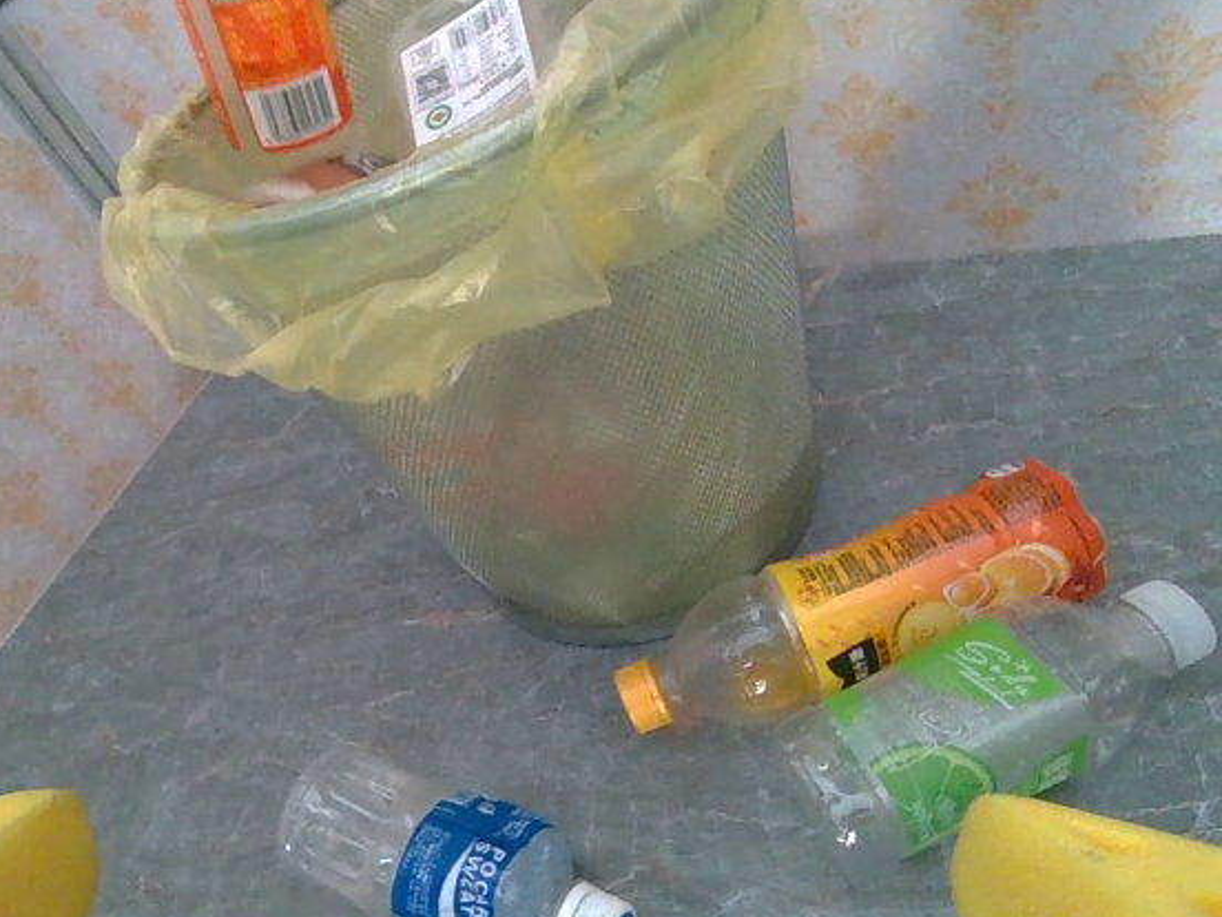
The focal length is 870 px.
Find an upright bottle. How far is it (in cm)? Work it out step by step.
Position in the image: (266, 60)
Opposite edges: (204, 80), (335, 45)
Span in pixels = sqrt((335 - 204)**2 + (80 - 45)**2) = 136 px
Real span ~ 5.4 cm
Distance from the camera = focal length * real span / span in pixels = 870 * 5.4 / 136 = 34.5 cm
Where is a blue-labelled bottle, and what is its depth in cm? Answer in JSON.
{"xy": [459, 869], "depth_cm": 33.6}
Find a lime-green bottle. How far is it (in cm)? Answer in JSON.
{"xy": [968, 740], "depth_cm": 30.1}
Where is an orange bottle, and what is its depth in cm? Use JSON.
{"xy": [888, 605], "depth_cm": 34.9}
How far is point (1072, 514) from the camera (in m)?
0.34
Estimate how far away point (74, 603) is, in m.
0.67
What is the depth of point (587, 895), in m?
0.33
